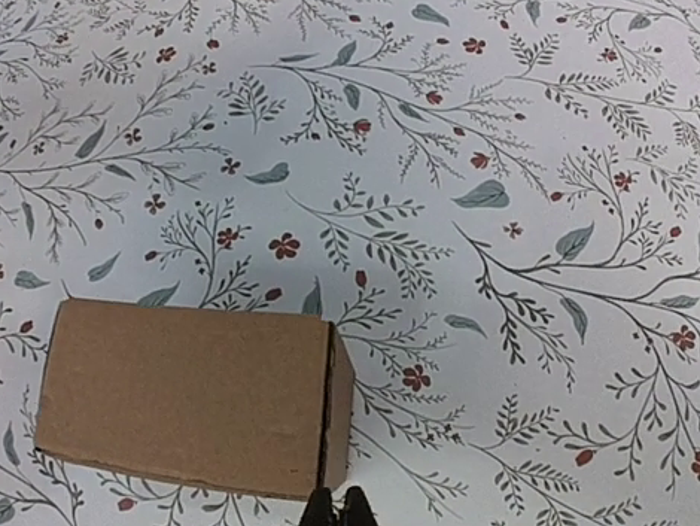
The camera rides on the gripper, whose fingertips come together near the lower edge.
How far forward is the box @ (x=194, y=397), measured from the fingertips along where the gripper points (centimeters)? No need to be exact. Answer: 6 centimeters
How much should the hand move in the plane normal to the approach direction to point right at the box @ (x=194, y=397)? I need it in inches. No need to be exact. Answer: 2 inches to the left, 1 inch down
